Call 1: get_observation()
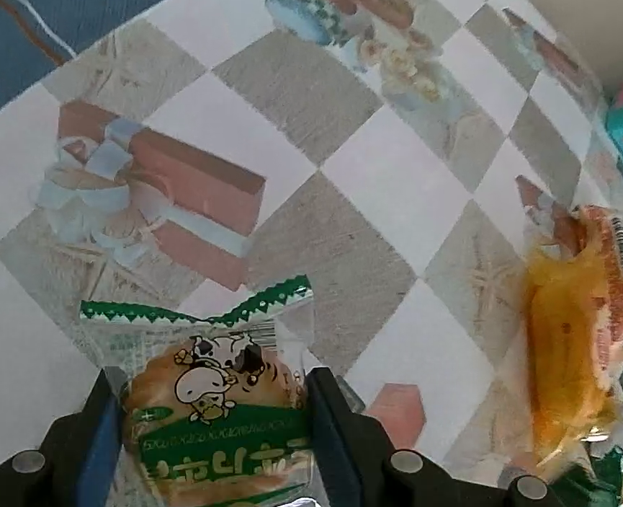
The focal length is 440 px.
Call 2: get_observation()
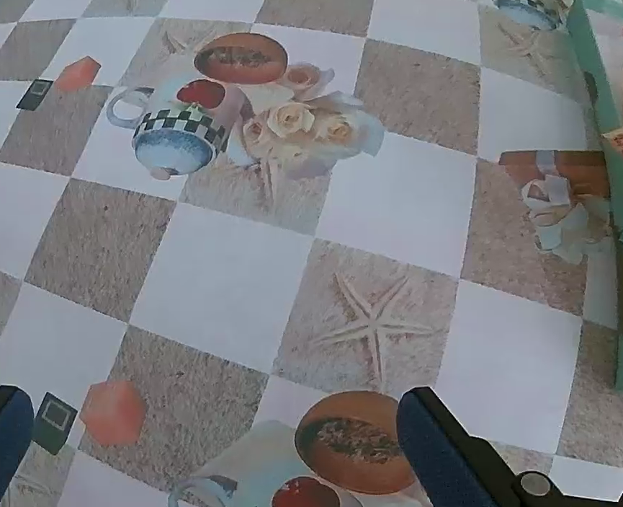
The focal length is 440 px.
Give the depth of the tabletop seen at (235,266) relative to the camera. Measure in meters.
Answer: 0.19 m
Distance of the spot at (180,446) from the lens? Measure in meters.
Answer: 0.16 m
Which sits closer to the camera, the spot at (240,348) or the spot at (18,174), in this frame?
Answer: The spot at (240,348)
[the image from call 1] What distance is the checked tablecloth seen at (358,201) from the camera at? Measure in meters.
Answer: 0.19 m
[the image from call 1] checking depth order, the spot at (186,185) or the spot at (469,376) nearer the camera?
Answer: The spot at (186,185)
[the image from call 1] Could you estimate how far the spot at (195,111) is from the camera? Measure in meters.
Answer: 0.18 m
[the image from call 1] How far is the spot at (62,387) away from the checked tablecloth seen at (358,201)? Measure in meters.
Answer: 0.14 m
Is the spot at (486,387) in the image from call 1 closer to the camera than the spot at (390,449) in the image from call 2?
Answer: Nope
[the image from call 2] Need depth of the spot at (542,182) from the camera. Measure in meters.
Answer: 0.19 m
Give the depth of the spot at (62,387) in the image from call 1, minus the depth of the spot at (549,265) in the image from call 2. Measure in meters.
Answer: -0.05 m
